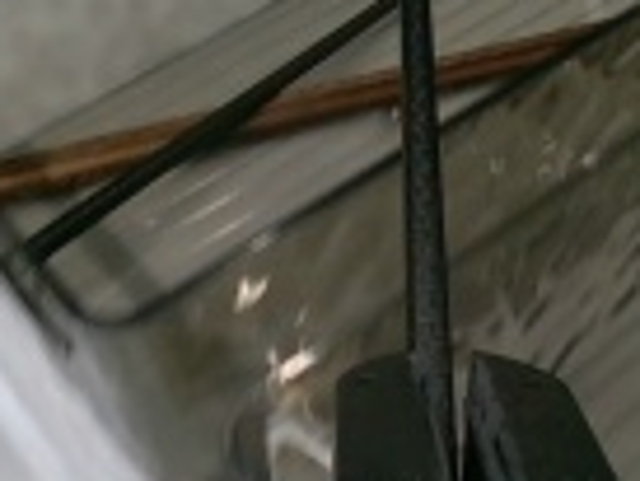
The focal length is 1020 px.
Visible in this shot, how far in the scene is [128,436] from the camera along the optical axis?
0.225 m

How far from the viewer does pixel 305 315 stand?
20.9 cm

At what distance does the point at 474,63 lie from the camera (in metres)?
0.329

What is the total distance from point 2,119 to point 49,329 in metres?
0.116

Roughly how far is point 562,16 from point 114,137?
154mm

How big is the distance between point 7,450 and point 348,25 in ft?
0.602

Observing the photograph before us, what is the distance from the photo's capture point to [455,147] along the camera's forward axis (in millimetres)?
212

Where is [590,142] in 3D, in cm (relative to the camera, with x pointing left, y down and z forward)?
(-6.4, -2.3, 24.2)

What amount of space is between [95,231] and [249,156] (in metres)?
0.052

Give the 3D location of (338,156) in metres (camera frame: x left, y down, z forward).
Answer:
(-0.006, -0.025, 0.312)

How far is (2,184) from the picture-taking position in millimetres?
311

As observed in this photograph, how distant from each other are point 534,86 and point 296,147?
11.2 cm

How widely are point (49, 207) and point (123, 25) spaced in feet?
0.222

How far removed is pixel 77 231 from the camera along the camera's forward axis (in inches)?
11.88

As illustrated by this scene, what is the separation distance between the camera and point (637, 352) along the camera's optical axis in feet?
0.842

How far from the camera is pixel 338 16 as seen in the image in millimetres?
360

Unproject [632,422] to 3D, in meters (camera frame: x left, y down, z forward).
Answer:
(-0.077, 0.045, 0.243)

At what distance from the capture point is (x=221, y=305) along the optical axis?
7.53 inches
